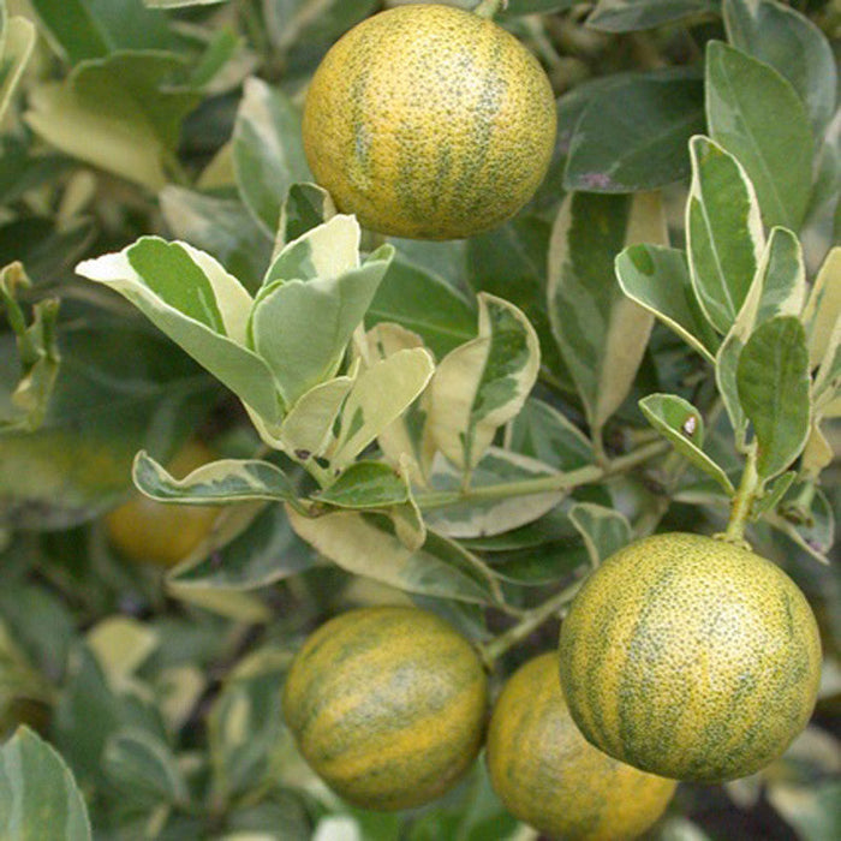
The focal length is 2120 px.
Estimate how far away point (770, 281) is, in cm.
34.7
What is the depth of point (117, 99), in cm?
44.7
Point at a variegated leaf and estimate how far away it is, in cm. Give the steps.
Pixel: (598, 296)
Edges: (596, 435), (603, 197)
Apparent size = sqrt((603 - 596)^2 + (435 - 197)^2) = 238 px
True size ≈ 4.5 cm
Depth = focal length * true size / apparent size = 2120 * 4.5 / 238 = 40.1 cm
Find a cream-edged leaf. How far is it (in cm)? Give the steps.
Pixel: (394, 558)
Edges: (288, 514), (493, 591)
Apparent size = sqrt((493 - 288)^2 + (591 - 514)^2) = 219 px
True size ≈ 4.0 cm
Depth = focal length * true size / apparent size = 2120 * 4.0 / 219 = 38.7 cm
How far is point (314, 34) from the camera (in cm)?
50.9
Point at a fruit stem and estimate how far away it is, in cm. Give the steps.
Pixel: (542, 481)
Edges: (419, 505), (667, 447)
Apparent size = sqrt((667 - 419)^2 + (505 - 447)^2) = 255 px
True size ≈ 4.7 cm
Depth = focal length * true size / apparent size = 2120 * 4.7 / 255 = 39.1 cm
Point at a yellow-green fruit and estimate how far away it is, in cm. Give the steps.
Pixel: (690, 658)
Edges: (565, 625), (815, 692)
Apparent size = sqrt((815 - 565)^2 + (692 - 625)^2) = 259 px
True size ≈ 3.9 cm
Depth = focal length * true size / apparent size = 2120 * 3.9 / 259 = 31.9 cm
